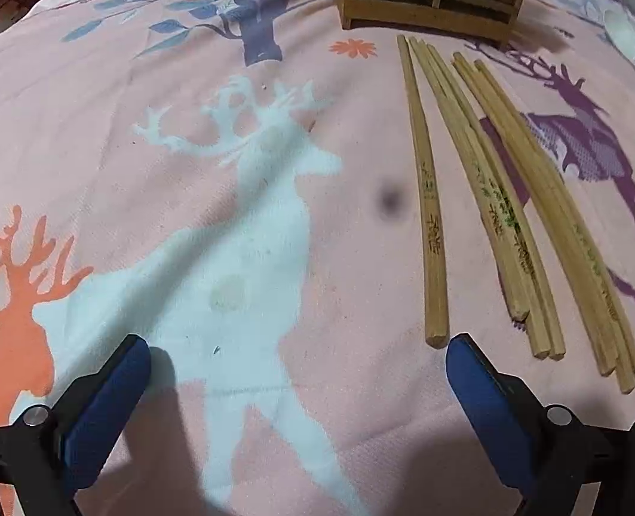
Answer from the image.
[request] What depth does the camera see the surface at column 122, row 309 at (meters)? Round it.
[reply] About 0.12 meters
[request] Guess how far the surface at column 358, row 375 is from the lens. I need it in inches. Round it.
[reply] About 4 inches
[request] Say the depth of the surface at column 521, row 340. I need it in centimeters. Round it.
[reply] About 12 centimeters
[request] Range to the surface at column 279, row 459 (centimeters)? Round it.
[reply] About 10 centimeters
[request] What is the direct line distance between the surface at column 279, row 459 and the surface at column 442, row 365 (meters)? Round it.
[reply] About 0.06 meters
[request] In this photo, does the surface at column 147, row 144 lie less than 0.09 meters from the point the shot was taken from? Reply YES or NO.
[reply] NO
